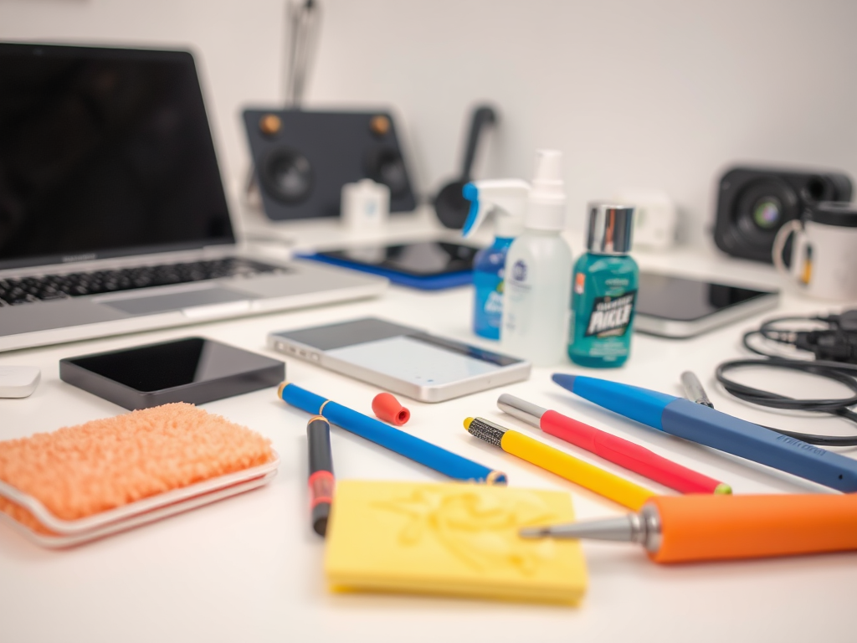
In this photo, of the white smartphone and the blue pen located at <390, 436>, the more distant one is the white smartphone.
The estimated depth of the spray bottle located at <540, 272> from the camera is 59 centimetres.
The 3D distance between the spray bottle located at <540, 272> and the yellow pen located at <561, 464> comes to 14 centimetres.
From the viewpoint of this photo, point <372, 438> is 50 centimetres away.
From the camera's viewpoint, the farther of the yellow notepad and the red pen located at <613, 449> is the red pen.
